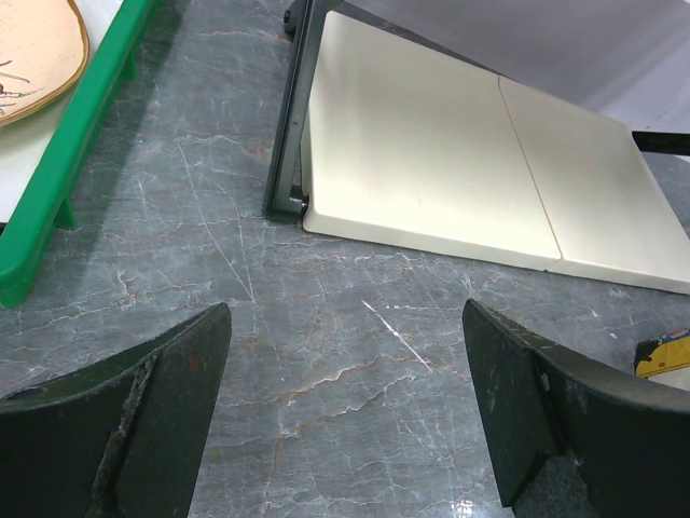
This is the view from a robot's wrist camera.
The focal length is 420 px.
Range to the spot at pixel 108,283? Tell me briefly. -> Somewhere near 23.3 cm.
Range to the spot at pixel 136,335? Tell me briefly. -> Somewhere near 22.7 cm.
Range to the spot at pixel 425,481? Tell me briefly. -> Somewhere near 25.2 cm.
